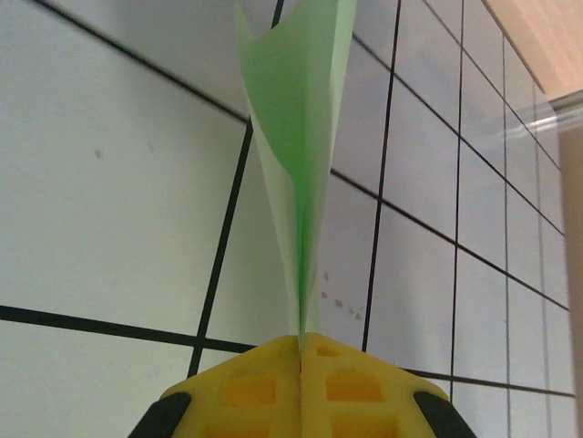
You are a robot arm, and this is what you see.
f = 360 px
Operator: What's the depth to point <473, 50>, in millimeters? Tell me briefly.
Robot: The estimated depth of point <473, 50> from the camera is 363 mm.
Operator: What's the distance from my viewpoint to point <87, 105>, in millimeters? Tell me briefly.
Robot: Point <87, 105> lies at roughly 127 mm from the camera.
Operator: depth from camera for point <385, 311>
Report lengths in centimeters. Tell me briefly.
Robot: Point <385, 311> sits 21.8 cm from the camera.
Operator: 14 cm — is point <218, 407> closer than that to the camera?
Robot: yes
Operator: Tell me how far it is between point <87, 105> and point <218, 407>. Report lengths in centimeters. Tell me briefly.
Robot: Point <87, 105> and point <218, 407> are 11.5 cm apart.
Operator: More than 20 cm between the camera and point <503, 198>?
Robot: yes
